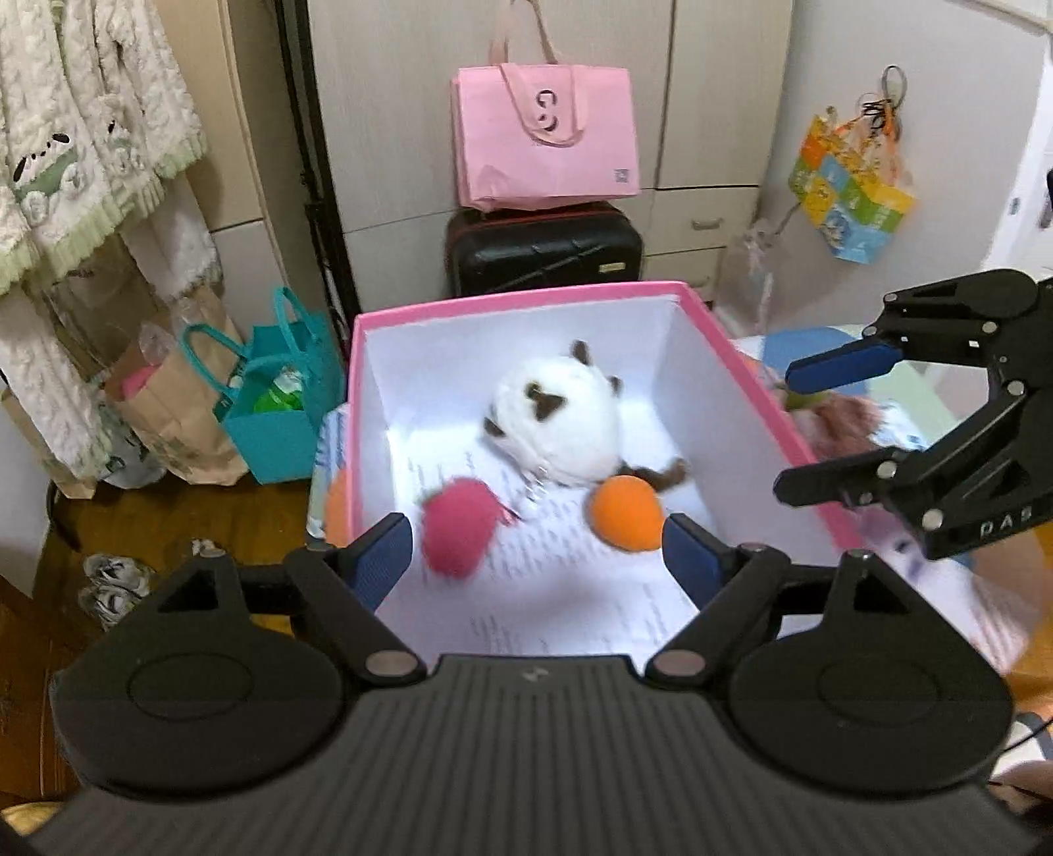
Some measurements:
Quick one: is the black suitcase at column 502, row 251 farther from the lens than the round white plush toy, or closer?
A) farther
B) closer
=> A
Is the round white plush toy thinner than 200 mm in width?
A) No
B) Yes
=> B
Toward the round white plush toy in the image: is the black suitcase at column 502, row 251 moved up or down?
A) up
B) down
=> B
